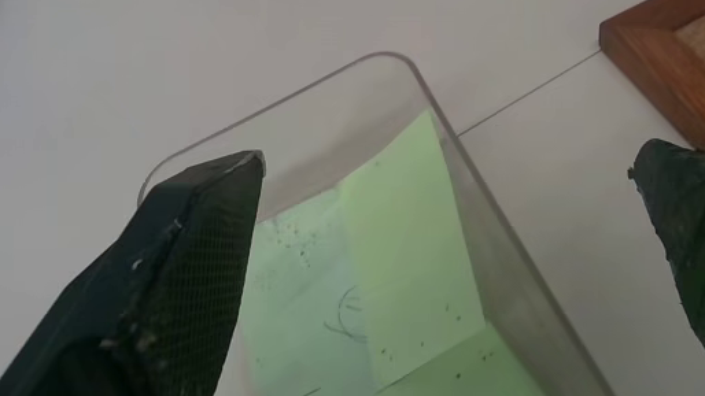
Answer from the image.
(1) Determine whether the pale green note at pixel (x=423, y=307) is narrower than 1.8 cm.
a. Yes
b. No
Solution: b
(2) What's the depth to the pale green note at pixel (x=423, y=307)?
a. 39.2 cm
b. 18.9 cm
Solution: b
